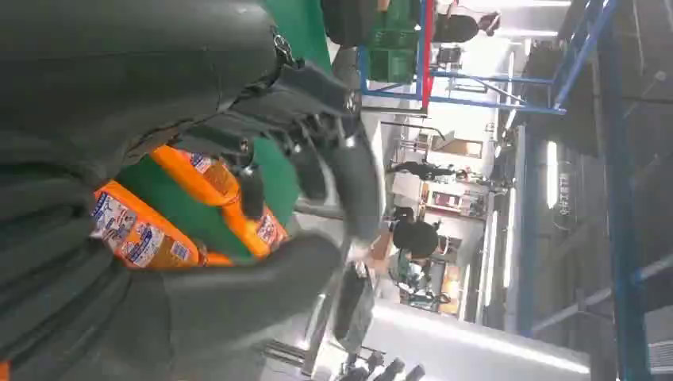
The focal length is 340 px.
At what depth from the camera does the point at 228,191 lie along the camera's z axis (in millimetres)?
497

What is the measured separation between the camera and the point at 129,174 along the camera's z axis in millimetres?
404

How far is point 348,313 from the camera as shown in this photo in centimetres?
144.6

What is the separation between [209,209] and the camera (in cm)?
57.1

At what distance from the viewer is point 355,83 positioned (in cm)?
333.2

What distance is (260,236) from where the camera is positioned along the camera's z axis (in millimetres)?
683
